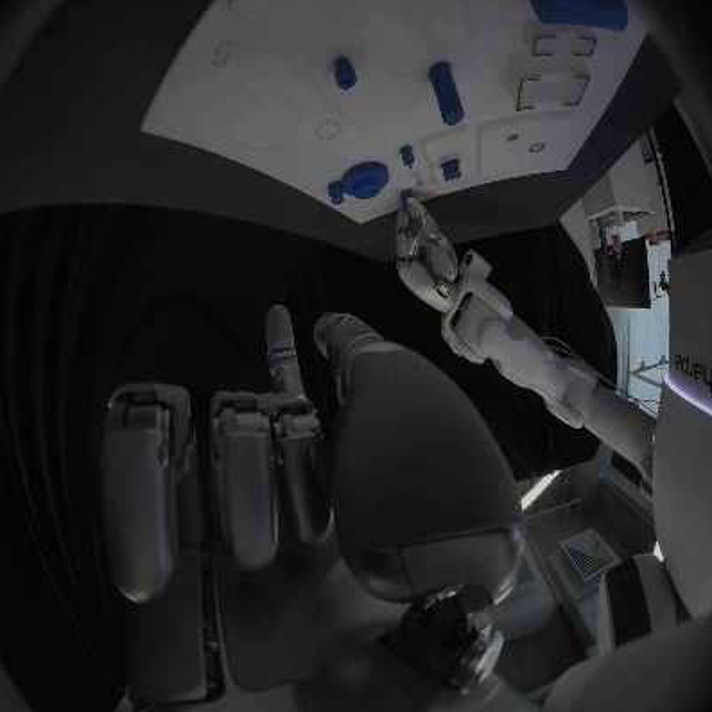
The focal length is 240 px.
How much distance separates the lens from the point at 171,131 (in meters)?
0.126

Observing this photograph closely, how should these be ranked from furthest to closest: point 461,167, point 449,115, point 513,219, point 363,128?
point 513,219 → point 461,167 → point 363,128 → point 449,115

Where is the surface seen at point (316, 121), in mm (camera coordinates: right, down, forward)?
(-32, -170, 178)

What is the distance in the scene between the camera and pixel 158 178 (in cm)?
16.9

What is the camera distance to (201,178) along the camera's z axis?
20.3 centimetres

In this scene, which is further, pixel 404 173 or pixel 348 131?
pixel 404 173

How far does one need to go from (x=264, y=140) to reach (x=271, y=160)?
3.2 cm

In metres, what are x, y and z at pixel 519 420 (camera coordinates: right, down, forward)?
(0.843, 0.254, 1.072)

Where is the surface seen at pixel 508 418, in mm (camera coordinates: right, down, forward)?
(772, 243, 1073)

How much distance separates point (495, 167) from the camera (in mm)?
281

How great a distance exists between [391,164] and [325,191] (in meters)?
0.094

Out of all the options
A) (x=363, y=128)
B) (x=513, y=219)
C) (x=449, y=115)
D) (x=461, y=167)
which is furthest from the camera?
(x=513, y=219)

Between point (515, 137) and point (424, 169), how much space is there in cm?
12.5

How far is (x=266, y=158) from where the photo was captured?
0.208 m

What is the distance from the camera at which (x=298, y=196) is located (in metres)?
0.309

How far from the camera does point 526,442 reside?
1.093 m

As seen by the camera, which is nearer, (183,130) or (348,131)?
(183,130)

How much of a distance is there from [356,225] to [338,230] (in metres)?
0.040

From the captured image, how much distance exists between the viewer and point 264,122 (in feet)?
0.530

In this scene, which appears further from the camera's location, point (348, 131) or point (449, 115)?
point (348, 131)

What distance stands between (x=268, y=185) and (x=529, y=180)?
41.9 cm

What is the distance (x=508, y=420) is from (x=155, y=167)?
1392 millimetres

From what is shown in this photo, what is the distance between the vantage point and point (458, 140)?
0.221 meters
